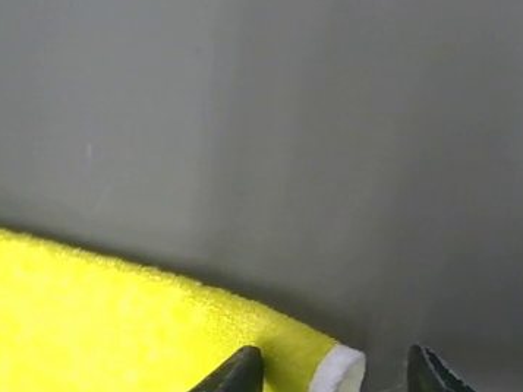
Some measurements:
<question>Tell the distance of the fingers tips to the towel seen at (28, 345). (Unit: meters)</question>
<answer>roughly 0.111 m</answer>
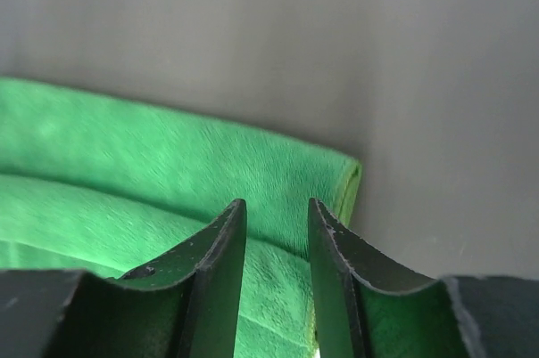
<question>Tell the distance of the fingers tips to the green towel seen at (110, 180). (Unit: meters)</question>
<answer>roughly 0.111 m</answer>
